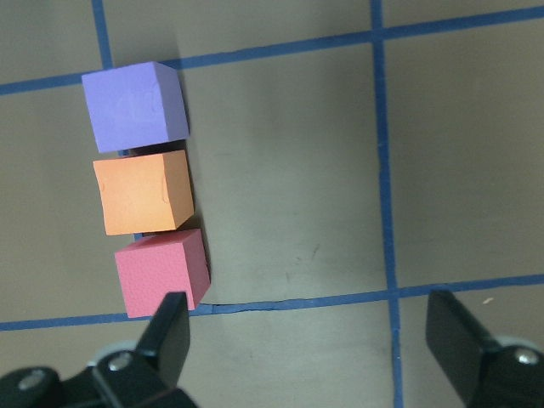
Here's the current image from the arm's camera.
**Question:** Tell me the distance from the viewpoint to the surface at (172,65).
**Answer:** 0.355 meters.

**Question:** Judging from the image, how far is the cubes at (143,191) from the surface at (183,341)? Answer "None" if you can't see it.
**Answer:** 0.208 meters.

**Question:** What's the range from the camera to the surface at (427,363)?
**Answer:** 0.395 meters.

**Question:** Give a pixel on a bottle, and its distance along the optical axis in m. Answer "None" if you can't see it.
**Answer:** None

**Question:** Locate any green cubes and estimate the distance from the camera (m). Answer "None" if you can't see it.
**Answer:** None

